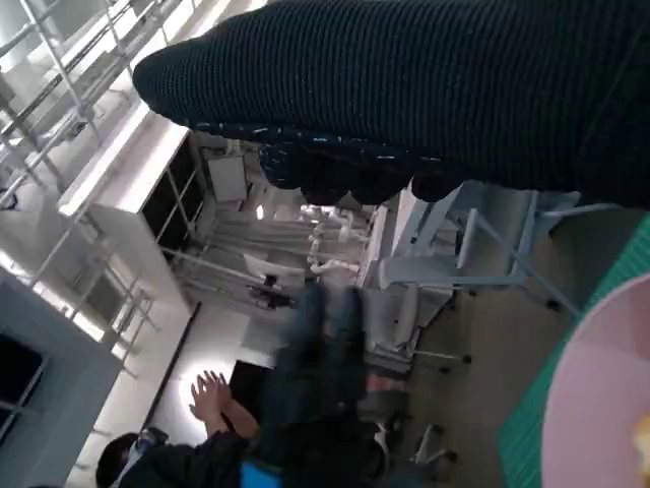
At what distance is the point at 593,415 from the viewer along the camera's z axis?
29.4 centimetres

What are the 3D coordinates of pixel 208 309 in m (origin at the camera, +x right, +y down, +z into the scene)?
(-1.286, 0.748, 4.558)

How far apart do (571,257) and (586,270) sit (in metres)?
0.14

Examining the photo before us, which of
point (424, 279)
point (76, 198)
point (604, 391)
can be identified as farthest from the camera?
point (76, 198)

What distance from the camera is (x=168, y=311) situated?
14.455ft

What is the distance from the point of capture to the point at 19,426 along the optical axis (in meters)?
2.82

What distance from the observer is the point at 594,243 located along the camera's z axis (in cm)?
160.7

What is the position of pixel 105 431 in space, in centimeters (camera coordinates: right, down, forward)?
(-205.5, 177.4, 381.8)

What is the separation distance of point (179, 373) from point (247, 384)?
0.88 metres

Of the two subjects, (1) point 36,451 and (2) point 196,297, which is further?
(2) point 196,297

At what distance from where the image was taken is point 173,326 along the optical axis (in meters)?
4.34

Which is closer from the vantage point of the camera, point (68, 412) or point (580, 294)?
point (580, 294)

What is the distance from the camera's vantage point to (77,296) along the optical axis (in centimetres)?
308.9

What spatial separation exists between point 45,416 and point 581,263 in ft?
11.22

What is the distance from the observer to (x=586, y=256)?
5.366 ft

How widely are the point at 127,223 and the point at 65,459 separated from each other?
1.74 m

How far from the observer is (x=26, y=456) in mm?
2731

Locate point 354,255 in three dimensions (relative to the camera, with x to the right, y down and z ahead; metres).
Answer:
(0.342, 0.144, 4.506)

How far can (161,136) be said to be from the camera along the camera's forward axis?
3.35 m

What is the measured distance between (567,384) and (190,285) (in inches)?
178.08

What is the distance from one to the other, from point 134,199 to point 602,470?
125.13 inches

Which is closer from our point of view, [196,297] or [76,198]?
[76,198]

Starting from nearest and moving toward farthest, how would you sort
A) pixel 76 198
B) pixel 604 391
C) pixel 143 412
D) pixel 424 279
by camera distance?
1. pixel 604 391
2. pixel 424 279
3. pixel 76 198
4. pixel 143 412
